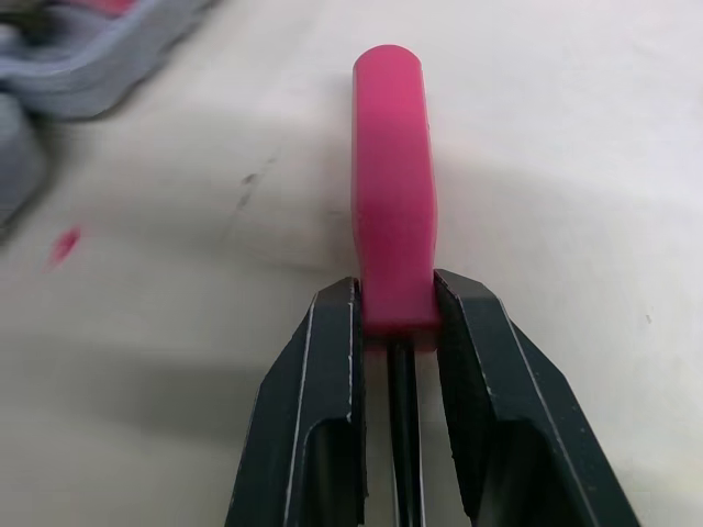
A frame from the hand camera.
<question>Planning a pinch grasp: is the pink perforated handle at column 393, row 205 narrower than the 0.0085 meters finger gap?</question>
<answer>No.</answer>
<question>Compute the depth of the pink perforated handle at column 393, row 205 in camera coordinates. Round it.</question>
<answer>About 0.10 meters from the camera.</answer>
